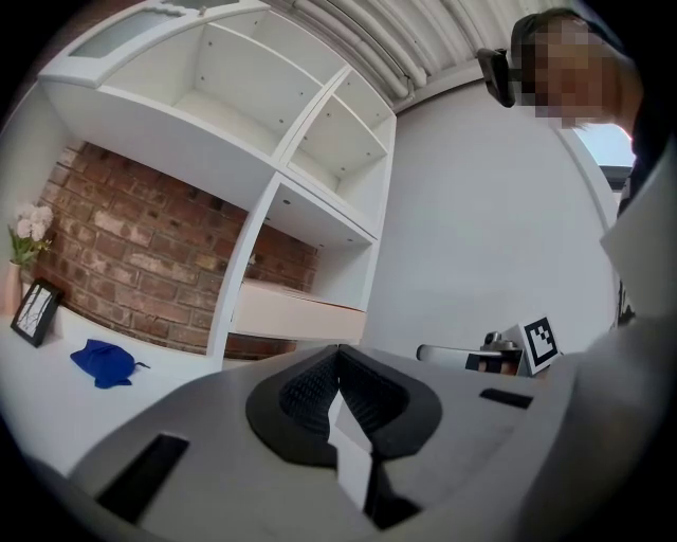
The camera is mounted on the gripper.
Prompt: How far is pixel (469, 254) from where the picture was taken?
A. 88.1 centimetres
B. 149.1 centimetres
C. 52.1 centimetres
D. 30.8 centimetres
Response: C

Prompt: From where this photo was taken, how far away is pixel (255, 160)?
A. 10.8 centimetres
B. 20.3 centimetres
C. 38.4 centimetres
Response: B

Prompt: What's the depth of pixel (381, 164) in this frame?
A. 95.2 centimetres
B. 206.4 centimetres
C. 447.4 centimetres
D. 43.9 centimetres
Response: D

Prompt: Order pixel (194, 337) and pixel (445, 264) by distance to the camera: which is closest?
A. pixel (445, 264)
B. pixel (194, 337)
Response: B

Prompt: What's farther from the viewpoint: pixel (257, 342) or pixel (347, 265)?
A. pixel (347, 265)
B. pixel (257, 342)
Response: B

